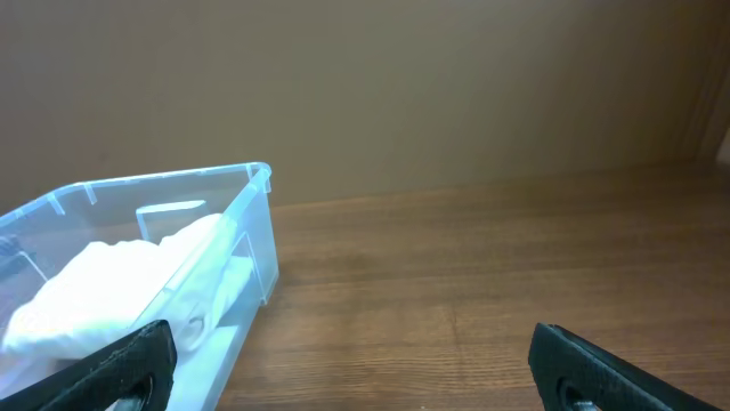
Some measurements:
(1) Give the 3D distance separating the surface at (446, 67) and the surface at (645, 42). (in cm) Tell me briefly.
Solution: ~28.0cm
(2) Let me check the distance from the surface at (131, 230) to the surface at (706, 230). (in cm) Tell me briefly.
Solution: Best guess: 69.2cm.
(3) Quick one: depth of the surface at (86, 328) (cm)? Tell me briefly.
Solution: About 30.6cm from the camera.
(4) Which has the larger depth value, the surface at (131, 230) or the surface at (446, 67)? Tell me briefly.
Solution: I'd go with the surface at (446, 67).
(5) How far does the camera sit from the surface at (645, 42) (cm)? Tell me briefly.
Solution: Somewhere near 51.8cm.
